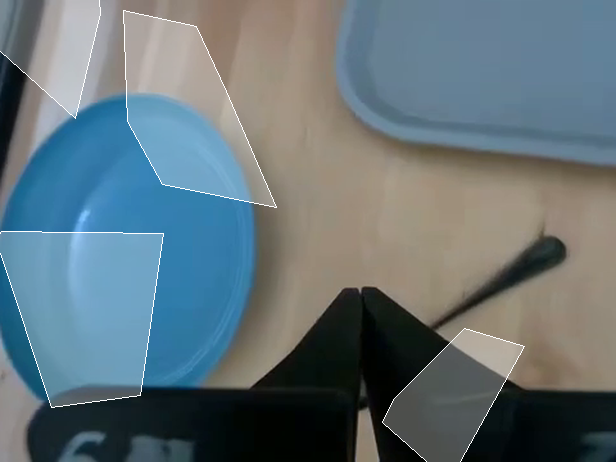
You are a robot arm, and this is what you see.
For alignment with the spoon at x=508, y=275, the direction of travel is right.
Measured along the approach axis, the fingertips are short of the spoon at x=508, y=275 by 12.8 centimeters.
